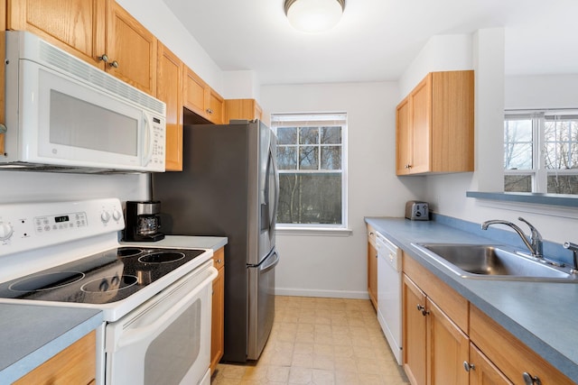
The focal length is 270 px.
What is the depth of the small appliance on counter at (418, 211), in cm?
271.5
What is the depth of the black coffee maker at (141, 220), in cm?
166.7
